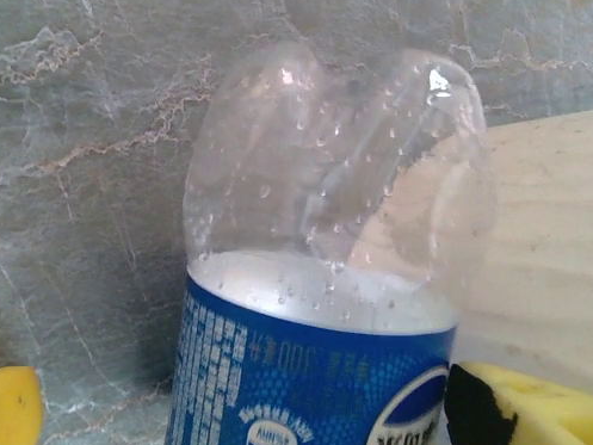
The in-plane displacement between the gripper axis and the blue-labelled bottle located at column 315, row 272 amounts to one centimetre right and three centimetres up.
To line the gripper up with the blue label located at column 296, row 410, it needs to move one centimetre right.
